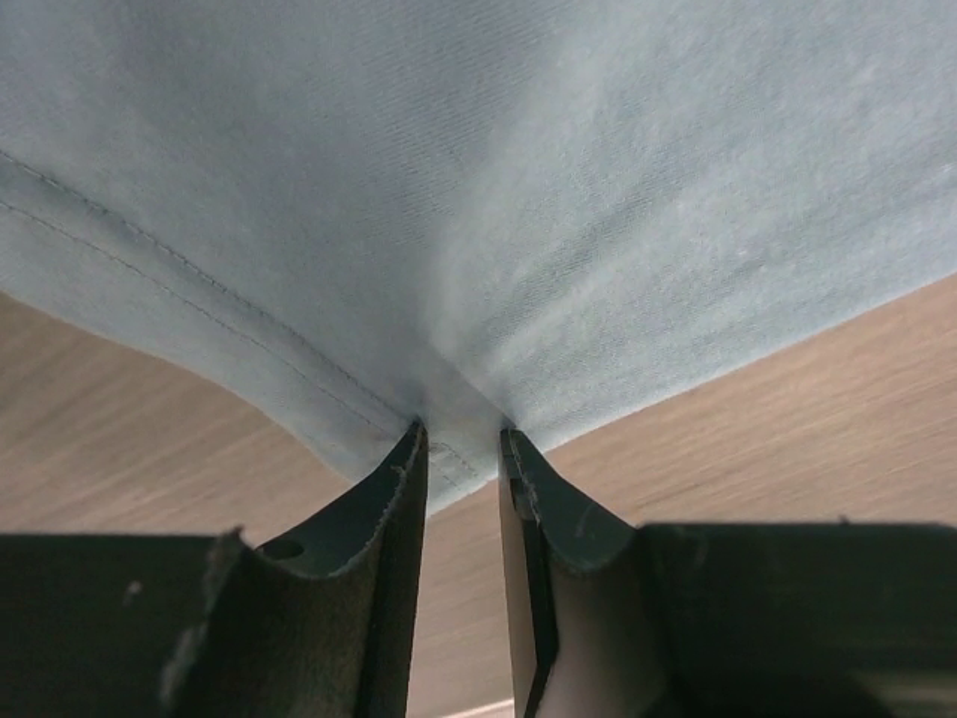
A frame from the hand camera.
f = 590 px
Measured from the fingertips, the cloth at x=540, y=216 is 0.06 m away.
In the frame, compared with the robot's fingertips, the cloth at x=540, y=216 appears higher.
